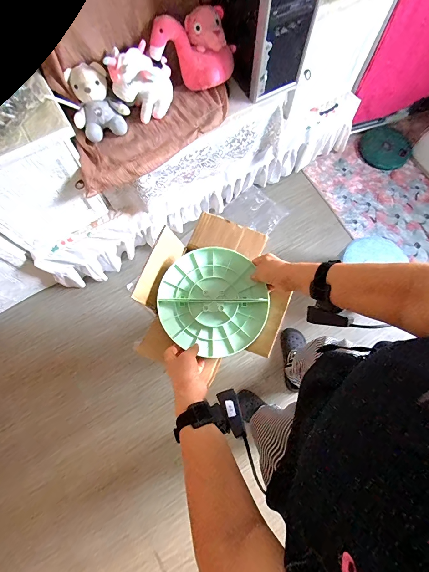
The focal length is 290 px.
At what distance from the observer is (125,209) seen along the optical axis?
1.176 meters

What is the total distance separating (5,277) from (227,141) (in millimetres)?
1028

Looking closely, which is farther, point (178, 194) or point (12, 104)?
point (178, 194)

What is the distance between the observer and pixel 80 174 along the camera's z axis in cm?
93.1

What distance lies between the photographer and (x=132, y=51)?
833 mm

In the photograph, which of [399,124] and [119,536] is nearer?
[119,536]

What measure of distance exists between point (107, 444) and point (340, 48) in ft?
6.193

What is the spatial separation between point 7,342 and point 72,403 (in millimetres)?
434

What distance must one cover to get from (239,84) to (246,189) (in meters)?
0.516

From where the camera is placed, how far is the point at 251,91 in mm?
1027

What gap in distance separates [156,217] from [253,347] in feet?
2.926

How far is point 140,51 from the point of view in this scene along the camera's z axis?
855 mm

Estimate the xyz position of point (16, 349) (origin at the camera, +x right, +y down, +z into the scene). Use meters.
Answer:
(-0.957, 0.309, 1.397)

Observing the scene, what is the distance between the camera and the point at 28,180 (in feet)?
2.814

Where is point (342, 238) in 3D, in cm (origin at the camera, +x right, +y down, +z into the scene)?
(66.8, -24.9, 151.3)

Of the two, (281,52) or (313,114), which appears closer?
(281,52)

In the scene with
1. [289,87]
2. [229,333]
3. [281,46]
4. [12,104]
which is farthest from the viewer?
[289,87]

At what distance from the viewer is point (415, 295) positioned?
344 mm

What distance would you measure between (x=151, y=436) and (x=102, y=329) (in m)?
0.578

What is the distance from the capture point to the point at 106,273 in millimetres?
1397

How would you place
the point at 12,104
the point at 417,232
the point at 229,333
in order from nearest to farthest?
1. the point at 229,333
2. the point at 12,104
3. the point at 417,232

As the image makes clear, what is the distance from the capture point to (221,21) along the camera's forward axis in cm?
90.1

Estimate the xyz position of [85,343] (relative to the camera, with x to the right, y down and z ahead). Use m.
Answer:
(-0.646, 0.288, 1.447)
